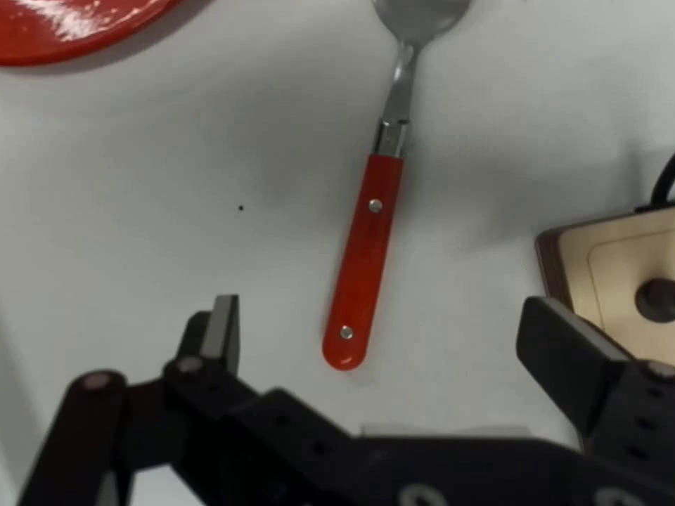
Prompt: The handle length? A rough figure will do.
Response: 9 cm

Prompt: In this picture, how far from the camera is the handle? A rough figure will do.
Response: 21 cm

